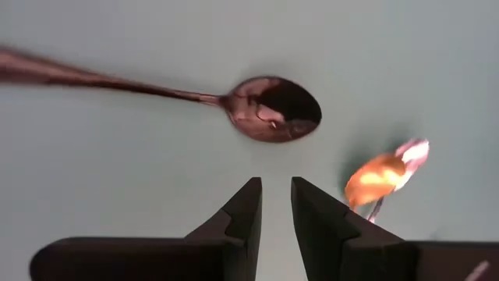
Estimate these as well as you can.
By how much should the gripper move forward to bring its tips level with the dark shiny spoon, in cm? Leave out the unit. 3.7
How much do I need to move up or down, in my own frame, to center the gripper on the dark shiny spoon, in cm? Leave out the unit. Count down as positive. -2.6
